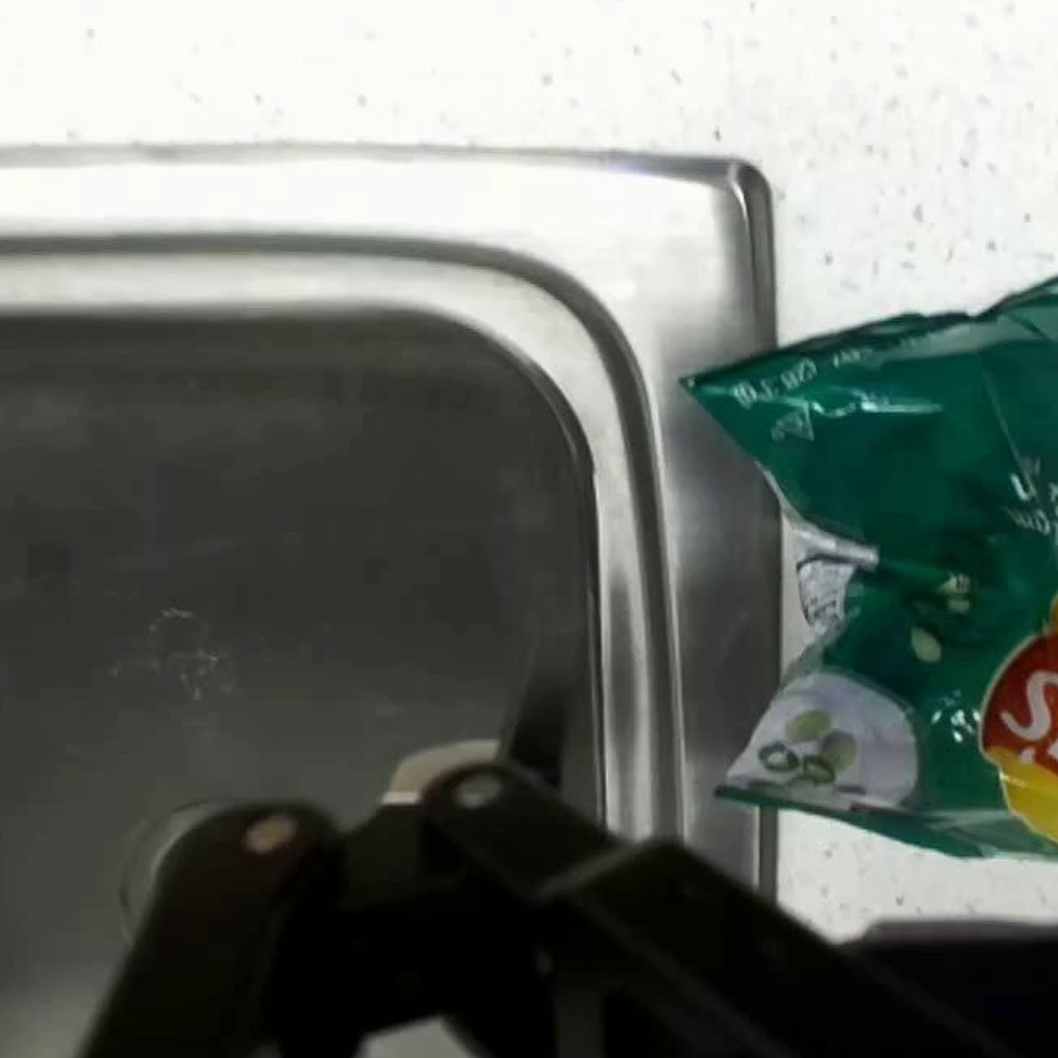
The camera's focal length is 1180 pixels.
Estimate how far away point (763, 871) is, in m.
0.352
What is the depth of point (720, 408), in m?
0.257
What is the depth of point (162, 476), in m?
0.453
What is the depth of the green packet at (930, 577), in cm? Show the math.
Physical span: about 11.7 cm
Opposite edges: (927, 845), (934, 315)
Span in the image = sqrt((934 - 927)^2 + (845 - 315)^2) = 530 px
Depth = focal length * physical span / span in the image = 1180 * 11.7 / 530 = 26.0 cm
